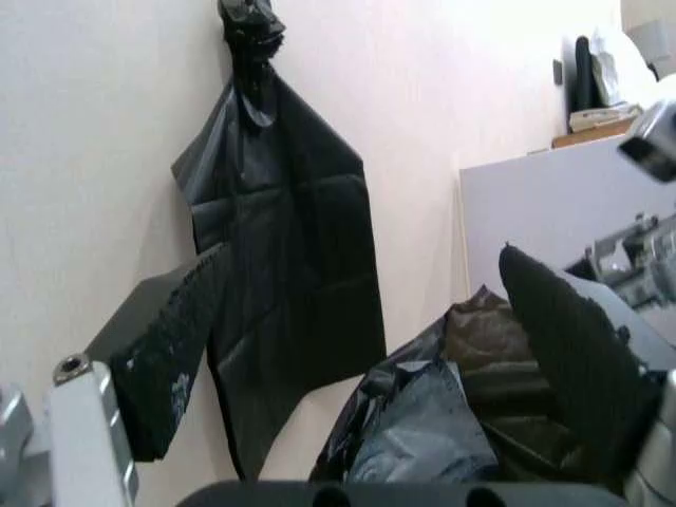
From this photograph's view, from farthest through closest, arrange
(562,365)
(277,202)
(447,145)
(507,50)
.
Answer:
(507,50), (447,145), (277,202), (562,365)

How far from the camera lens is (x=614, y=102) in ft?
5.49

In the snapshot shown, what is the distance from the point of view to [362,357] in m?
0.53

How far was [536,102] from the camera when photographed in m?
1.43

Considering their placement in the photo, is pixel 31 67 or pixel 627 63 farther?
pixel 627 63

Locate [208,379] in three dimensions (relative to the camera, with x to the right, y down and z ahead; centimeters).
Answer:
(-15.1, 10.9, 40.6)

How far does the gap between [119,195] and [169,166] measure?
5.6cm

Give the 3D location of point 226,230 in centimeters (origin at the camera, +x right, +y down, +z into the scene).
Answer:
(-12.2, -2.2, 38.2)

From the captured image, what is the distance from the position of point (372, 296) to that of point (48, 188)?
401 mm

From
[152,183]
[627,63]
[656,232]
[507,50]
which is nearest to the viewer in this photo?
[656,232]

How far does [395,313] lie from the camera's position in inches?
26.69

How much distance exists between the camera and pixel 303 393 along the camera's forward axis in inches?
19.47

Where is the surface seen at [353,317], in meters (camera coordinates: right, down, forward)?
(0.027, 0.069, 0.523)

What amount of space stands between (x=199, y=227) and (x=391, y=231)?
0.41 metres

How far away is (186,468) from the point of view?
0.38 m

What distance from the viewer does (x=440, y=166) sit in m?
0.84

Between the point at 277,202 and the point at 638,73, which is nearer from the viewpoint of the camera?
the point at 277,202

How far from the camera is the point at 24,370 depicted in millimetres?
286

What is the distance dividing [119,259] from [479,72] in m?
1.03

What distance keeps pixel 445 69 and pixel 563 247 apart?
1.397 ft

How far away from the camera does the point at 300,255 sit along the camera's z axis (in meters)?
0.48

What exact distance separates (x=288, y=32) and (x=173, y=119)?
0.700 ft

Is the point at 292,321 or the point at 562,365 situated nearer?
the point at 562,365
